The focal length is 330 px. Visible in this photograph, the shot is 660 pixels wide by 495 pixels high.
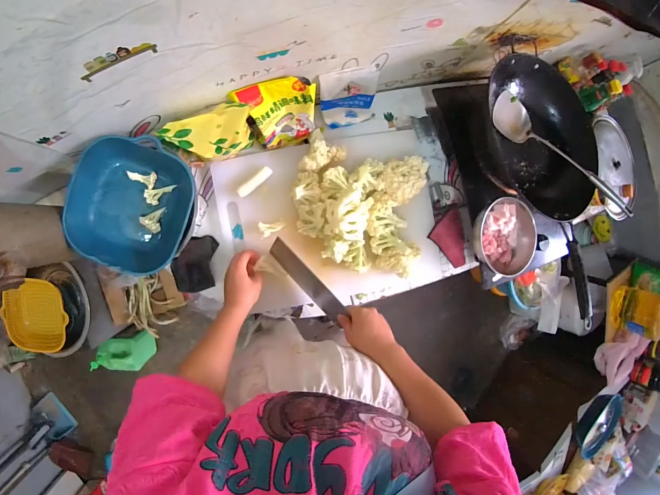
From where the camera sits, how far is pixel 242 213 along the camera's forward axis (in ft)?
2.09

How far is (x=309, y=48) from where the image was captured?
41.2 cm

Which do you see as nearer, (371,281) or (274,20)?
(274,20)

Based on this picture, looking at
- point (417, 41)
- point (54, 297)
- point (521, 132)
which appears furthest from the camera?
point (54, 297)

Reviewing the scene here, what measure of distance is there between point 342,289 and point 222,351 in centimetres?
30.0

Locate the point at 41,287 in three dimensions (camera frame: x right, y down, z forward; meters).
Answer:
(-0.832, 0.125, 0.691)

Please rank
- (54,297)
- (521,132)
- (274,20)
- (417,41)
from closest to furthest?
(274,20)
(417,41)
(521,132)
(54,297)

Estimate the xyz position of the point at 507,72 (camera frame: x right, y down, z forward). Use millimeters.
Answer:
(362, -327, 511)

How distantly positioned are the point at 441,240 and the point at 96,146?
0.71 meters

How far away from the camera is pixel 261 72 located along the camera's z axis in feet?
1.45

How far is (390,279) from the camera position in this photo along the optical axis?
0.68 m

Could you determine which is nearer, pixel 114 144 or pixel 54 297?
pixel 114 144

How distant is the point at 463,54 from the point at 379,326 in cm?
56.1

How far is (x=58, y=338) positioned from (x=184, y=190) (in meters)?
0.70

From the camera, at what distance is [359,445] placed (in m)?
0.26

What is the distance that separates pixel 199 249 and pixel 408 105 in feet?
1.81

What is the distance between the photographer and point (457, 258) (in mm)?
701

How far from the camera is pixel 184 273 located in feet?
2.04

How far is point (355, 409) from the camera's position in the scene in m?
0.31

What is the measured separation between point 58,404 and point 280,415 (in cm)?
160.1

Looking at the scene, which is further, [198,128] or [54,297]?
[54,297]

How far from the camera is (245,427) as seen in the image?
28.1 cm

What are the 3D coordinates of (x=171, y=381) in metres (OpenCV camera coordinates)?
(-0.178, 0.158, 0.331)
